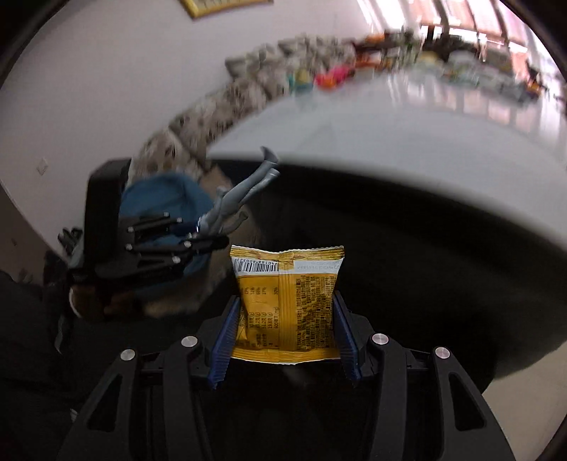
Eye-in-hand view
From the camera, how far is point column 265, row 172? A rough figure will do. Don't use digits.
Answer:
twenty-three centimetres
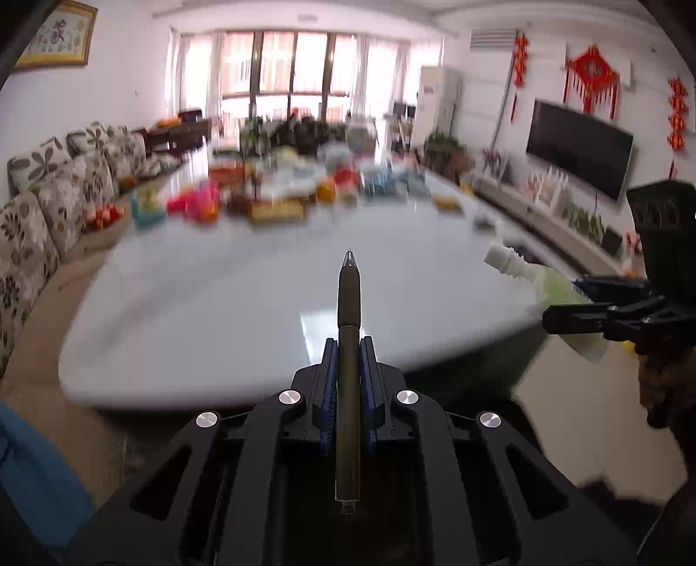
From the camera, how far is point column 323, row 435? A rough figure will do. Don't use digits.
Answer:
seven centimetres
